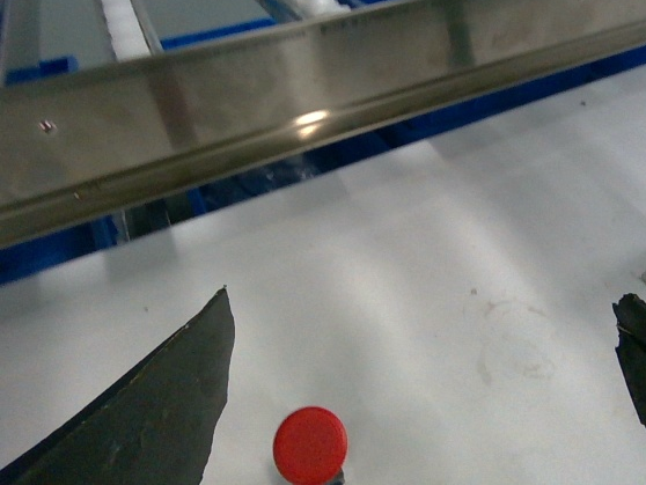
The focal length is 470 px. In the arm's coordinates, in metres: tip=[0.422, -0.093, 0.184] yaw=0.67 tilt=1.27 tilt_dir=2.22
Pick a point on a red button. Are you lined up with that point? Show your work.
Red button: at (310, 443)
Spot straight below the gripper: below the image
Offset right in the image: about -0.038 m
Offset up in the image: about 0.021 m
Image right, in the arm's axes = (cos(yaw), sin(yaw)) = (cos(0.67), sin(0.67)) = (0.784, 0.621)
Image up, in the arm's axes = (-sin(yaw), cos(yaw)) = (-0.621, 0.784)
Move = offset right * image right + offset up * image up = -0.038 * (0.784, 0.621) + 0.021 * (-0.621, 0.784) = (-0.043, -0.007) m
New position = tip + move = (0.422, -0.093) + (-0.043, -0.007) = (0.379, -0.100) m
Length of the move = sqrt((-0.043)^2 + (-0.007)^2) = 0.044 m
Lined up (within 0.02 m)? 0.044 >= 0.02, so no
